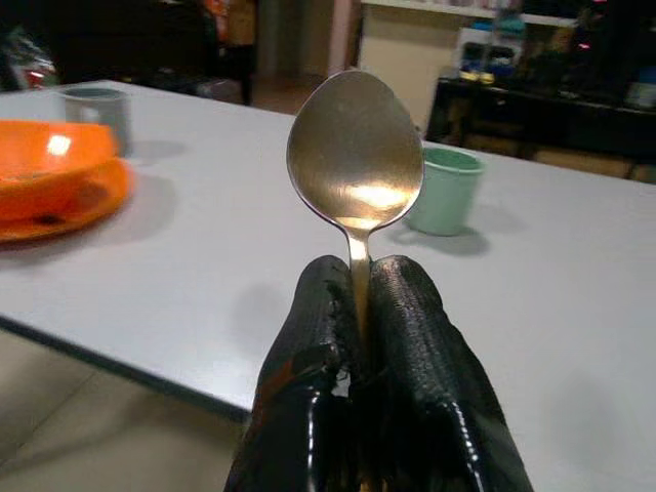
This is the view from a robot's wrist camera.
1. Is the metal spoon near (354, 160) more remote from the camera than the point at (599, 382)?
no
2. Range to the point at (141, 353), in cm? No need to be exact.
26
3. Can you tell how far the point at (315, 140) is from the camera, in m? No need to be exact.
0.13
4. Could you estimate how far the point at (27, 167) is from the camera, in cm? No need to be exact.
42
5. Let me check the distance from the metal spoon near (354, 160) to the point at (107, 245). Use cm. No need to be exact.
32
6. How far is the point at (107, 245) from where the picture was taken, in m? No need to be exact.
0.37
